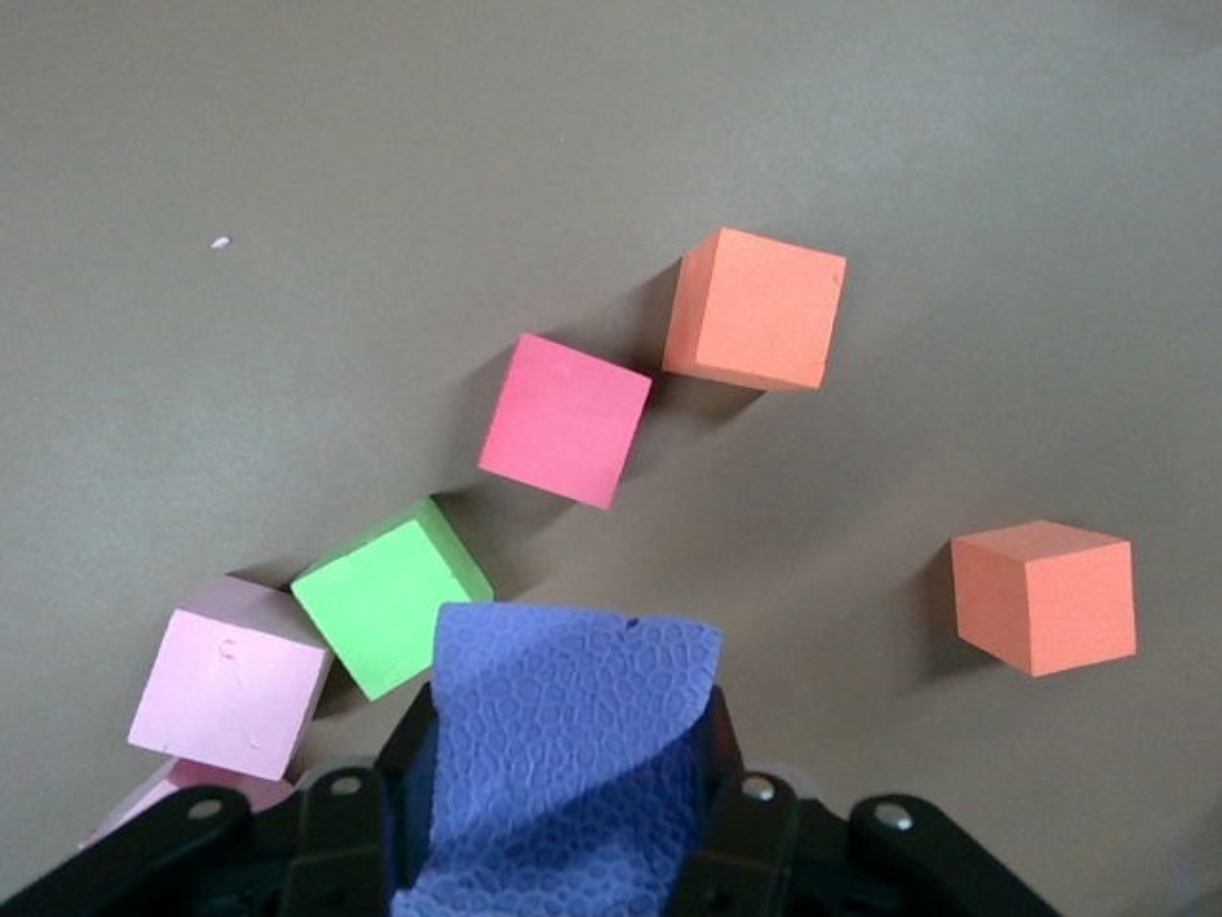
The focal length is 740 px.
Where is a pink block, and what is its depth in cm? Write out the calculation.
Location: (566, 419)
Opposite edges: (542, 489), (586, 356)
Size in pixels = √((586 − 542)² + (489 − 356)²) = 140 px
Physical size ≈ 6.0 cm
Depth = focal length × physical size / size in pixels = 740 × 6.0 / 140 = 31.7 cm
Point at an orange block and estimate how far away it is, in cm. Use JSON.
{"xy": [1041, 587], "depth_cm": 36.0}
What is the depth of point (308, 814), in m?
0.107
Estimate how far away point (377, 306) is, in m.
0.356
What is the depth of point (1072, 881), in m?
0.455
